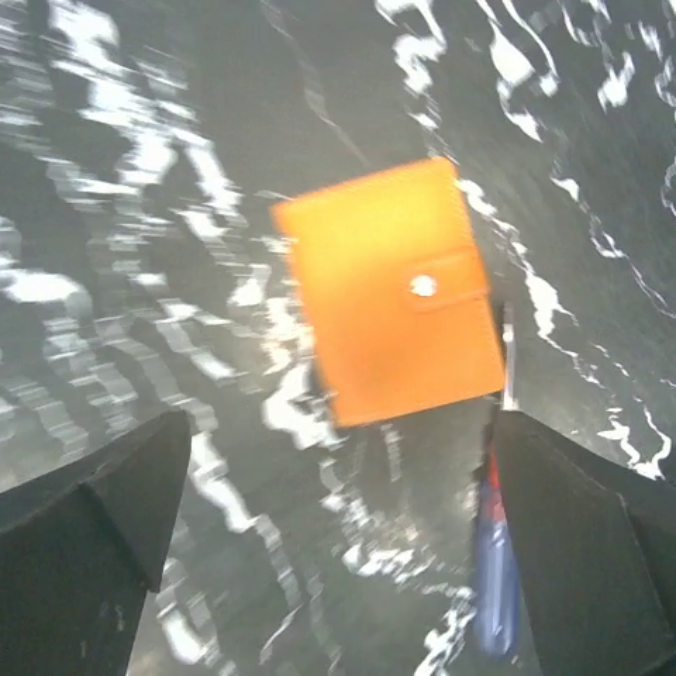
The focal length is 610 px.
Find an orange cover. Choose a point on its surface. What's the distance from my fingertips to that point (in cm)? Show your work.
Where the fingertips would meet: at (341, 422), depth ≈ 14.9 cm
Orange cover: at (386, 268), depth ≈ 27.1 cm
Ahead = object depth - fingertip depth = 27.1 - 14.9 = 12.2 cm
Right of the fingertips ≈ 1.8 cm
Down from the fingertips ≈ -5.3 cm
Straight-line distance = sqrt(ahead^2 + right^2 + down^2) = sqrt(12.2^2 + 1.8^2 + (-5.3)^2) = 13.4 cm
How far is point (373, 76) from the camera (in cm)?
27.9
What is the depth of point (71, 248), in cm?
29.3
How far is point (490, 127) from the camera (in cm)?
27.7
